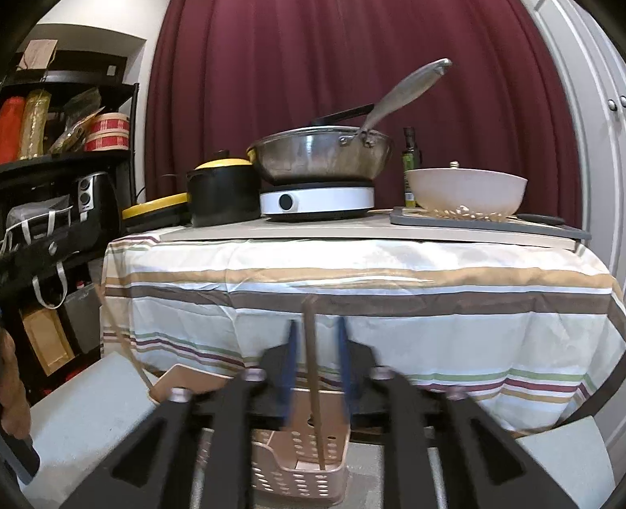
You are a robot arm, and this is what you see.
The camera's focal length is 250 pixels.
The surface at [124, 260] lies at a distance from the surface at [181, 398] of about 0.698 m.
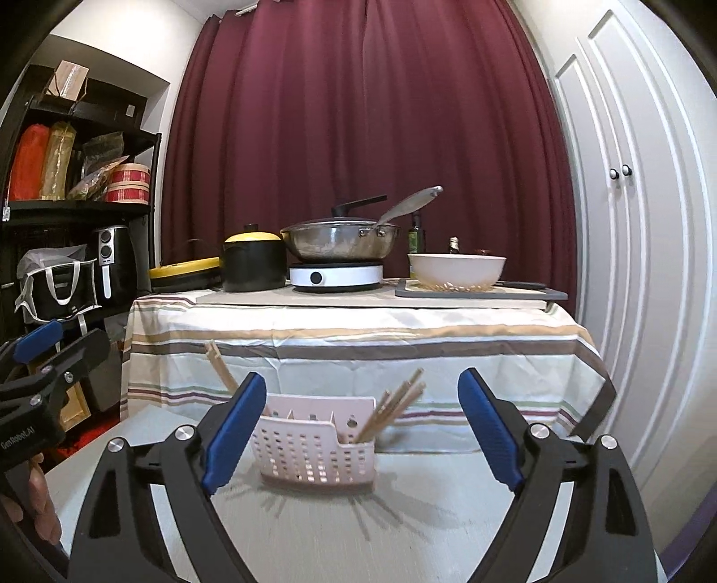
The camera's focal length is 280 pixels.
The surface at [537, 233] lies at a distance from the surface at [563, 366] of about 0.527 m.
